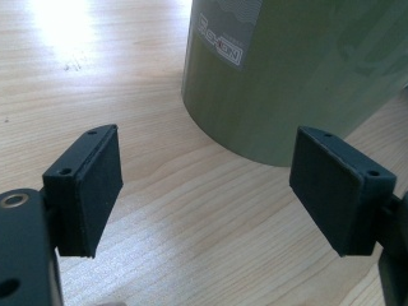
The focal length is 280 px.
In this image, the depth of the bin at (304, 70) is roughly 16 centimeters.
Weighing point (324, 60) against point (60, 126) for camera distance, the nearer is point (324, 60).
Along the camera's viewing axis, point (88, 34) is 30 centimeters out.
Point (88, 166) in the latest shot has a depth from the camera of 8 centimeters.
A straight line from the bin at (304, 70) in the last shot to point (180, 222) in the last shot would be 12 centimeters long.
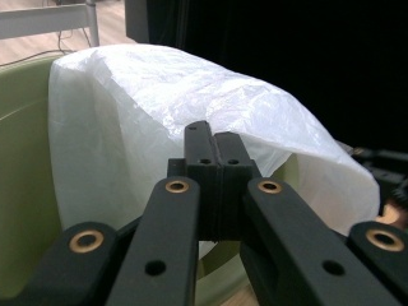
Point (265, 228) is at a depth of 7 centimeters.
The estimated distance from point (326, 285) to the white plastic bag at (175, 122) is 11 centimeters.
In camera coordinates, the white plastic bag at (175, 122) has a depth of 15 centimeters.
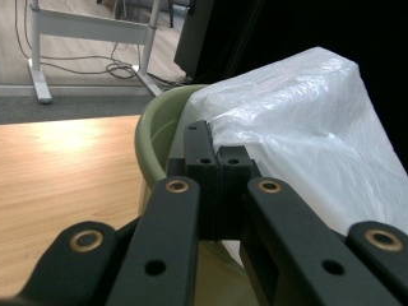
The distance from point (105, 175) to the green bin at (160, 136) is 20 centimeters.
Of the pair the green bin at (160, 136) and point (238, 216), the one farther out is the green bin at (160, 136).
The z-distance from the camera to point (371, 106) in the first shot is 20 centimeters.
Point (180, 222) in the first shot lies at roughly 18 centimeters from the camera.
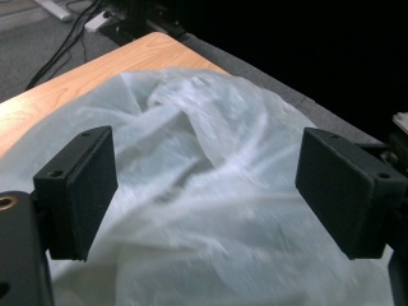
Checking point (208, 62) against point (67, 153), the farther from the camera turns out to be point (208, 62).
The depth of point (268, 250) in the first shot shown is 19 centimeters.
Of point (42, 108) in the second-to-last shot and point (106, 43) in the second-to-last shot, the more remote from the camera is point (106, 43) in the second-to-last shot.
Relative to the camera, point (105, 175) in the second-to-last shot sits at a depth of 40 centimeters.
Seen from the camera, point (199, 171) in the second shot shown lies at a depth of 9 centimeters.
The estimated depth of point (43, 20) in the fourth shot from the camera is 151 centimeters.
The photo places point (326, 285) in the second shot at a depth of 5 centimeters.
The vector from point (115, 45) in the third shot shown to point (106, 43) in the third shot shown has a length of 8 centimeters.
